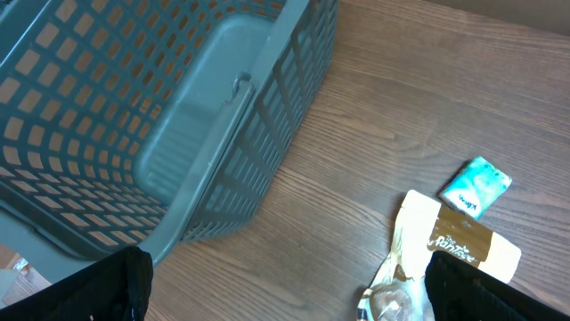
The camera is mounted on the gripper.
Query: With axes x right, y down, z forward, give the vector in centimeters that goes from the camera to the green packet.
Result: 25.5, 3.0, 37.8
